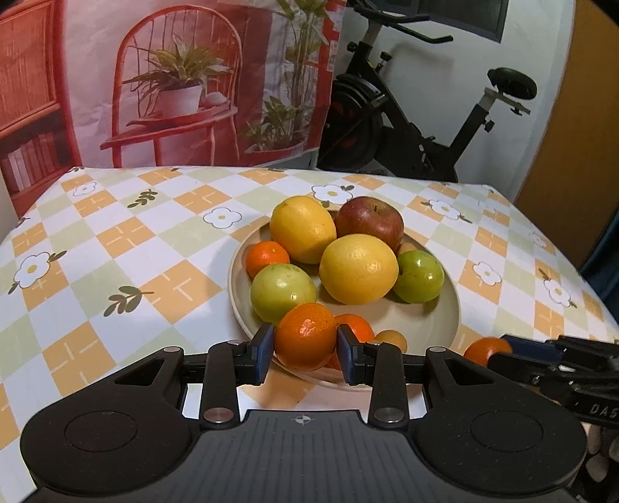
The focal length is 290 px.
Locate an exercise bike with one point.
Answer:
[418,128]

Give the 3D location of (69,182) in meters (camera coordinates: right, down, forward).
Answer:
(-0.390, -0.132, 0.351)

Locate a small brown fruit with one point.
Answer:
(393, 339)

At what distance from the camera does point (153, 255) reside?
258 mm

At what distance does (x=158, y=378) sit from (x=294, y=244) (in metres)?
0.176

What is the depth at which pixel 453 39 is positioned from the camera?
878 millimetres

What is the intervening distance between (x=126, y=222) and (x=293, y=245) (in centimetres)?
20.6

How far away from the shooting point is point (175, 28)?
507 millimetres

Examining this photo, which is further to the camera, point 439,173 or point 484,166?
point 484,166

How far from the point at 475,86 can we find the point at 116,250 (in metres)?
1.473

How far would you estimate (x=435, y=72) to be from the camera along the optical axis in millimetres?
1078

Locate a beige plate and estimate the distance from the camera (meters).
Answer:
(445,325), 0.214 meters

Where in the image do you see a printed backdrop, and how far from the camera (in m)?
[174,77], 0.606 m

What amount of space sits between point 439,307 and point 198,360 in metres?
0.211

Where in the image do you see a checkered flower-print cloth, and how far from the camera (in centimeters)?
[128, 248], 26.0 centimeters

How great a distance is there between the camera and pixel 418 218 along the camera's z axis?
37.2cm

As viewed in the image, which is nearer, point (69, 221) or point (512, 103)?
point (69, 221)

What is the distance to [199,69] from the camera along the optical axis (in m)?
0.646

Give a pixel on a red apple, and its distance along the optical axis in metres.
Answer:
(370,223), 0.245 metres

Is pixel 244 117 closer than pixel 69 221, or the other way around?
pixel 69 221

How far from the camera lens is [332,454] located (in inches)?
1.95

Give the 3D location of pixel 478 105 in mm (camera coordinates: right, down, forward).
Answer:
(668, -597, 837)

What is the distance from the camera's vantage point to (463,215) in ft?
1.319
